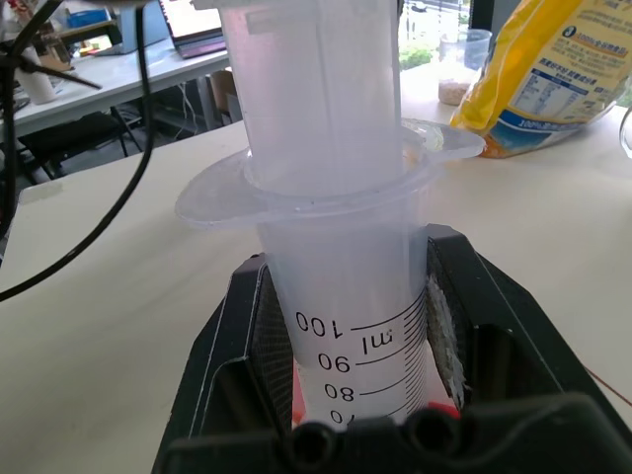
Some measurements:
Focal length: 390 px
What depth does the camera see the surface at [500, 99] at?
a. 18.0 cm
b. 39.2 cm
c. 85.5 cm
b

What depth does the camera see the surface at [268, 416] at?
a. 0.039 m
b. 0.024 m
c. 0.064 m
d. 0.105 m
c

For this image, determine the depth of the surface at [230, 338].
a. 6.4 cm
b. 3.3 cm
a

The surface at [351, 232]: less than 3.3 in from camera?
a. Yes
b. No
a

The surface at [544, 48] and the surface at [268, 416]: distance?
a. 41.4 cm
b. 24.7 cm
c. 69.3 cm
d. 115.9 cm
a

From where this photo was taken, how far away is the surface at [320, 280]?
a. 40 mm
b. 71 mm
b

